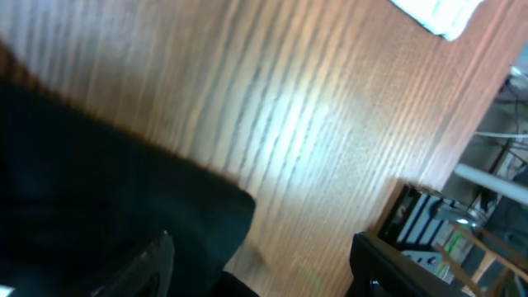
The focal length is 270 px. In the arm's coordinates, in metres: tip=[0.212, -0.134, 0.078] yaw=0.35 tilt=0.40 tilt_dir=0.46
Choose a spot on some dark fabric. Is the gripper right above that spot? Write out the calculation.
Dark fabric: at (97, 190)
Going straight down, the gripper lands at: (208, 153)
Offset right in the picture ≈ -0.063 m
Offset up in the picture ≈ -0.010 m
Picture right, in the arm's axes = (cos(yaw), sin(yaw)) = (cos(0.35), sin(0.35)) = (0.939, 0.343)
Picture up, in the arm's axes = (-sin(yaw), cos(yaw)) = (-0.343, 0.939)
Move = offset right × picture right + offset up × picture up = -0.063 × (0.939, 0.343) + (-0.010) × (-0.343, 0.939) = (-0.056, -0.031) m
New position = tip + move = (0.212, -0.134) + (-0.056, -0.031) = (0.156, -0.165) m
Distance to move = √((-0.056)² + (-0.031)²) = 0.064 m
Lined up (within 0.02 m)? 0.064 ≥ 0.02, so no
